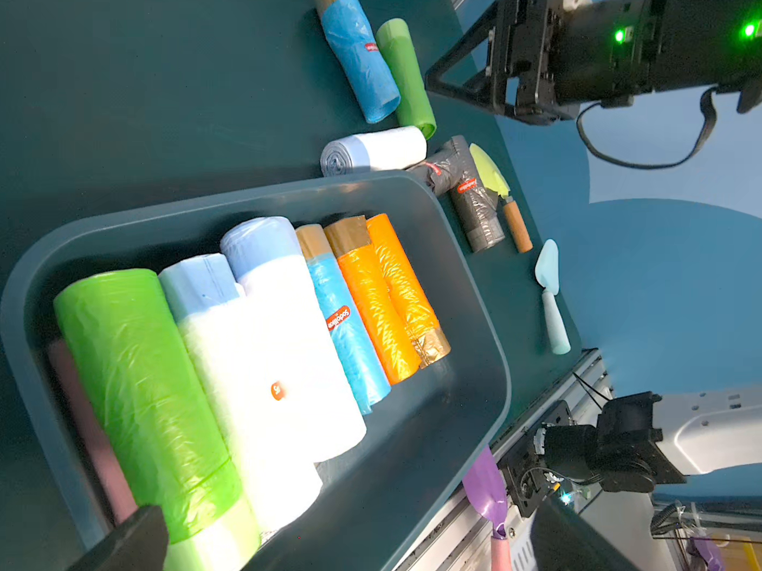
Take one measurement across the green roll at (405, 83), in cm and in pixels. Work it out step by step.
Real size: about 14.0 cm
Opposite edges: (387, 21), (419, 129)
Apparent size = sqrt((419 - 387)^2 + (129 - 21)^2) = 113 px
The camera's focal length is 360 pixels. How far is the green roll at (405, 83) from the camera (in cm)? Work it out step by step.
Distance from the camera = focal length * real size / apparent size = 360 * 14.0 / 113 = 44.6 cm
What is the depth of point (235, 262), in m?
0.221
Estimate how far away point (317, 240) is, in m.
0.295
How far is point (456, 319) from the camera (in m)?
0.392
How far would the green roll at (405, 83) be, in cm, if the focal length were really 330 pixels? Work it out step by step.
Distance from the camera = focal length * real size / apparent size = 330 * 14.0 / 113 = 40.9 cm
